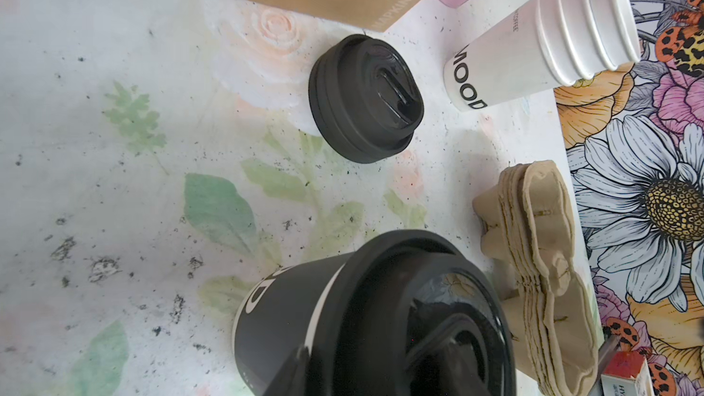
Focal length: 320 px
> The cup seen at (569, 35): how far in front of the fingers, along the direction the hand points? I need it in cm. Number only.
22.2
> Am I, at my fingertips, closer than 10 centimeters to the round black lid seen at (363, 91)? (Y/N)
N.
> Please report the left/right offset of the cup seen at (569, 35) from the gripper. I need it in cm.
right 15.7
> Estimate the vertical offset, in the gripper's frame, from the end-effector axis to the cup seen at (569, 35). I need it in cm.
up 7.2
